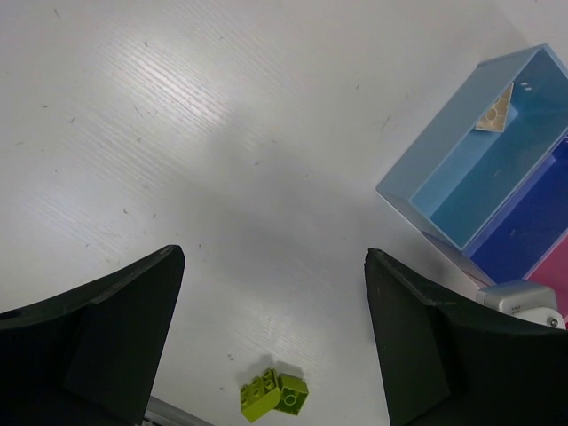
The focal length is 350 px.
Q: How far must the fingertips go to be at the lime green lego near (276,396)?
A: 27.4 centimetres
